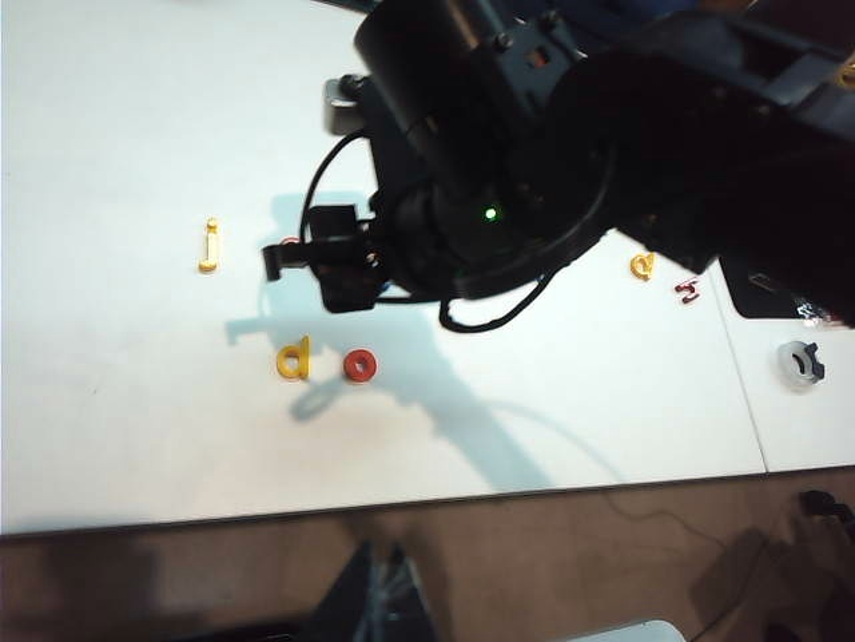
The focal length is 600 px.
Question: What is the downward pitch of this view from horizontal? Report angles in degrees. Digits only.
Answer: 59

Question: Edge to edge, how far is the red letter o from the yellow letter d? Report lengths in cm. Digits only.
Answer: 2.6

